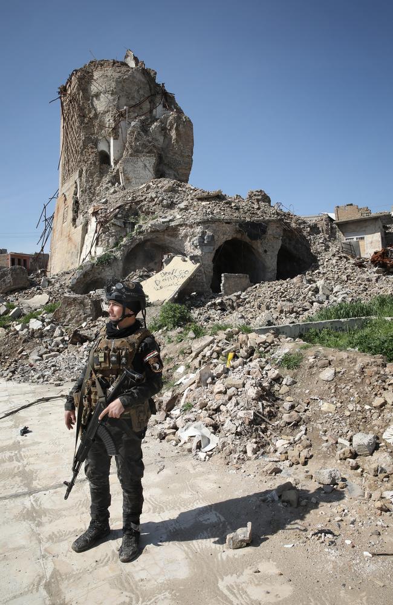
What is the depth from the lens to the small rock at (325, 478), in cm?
315.6
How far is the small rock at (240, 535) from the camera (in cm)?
248.0
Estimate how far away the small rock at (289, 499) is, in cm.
292.2
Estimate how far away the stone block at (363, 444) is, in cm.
340.0
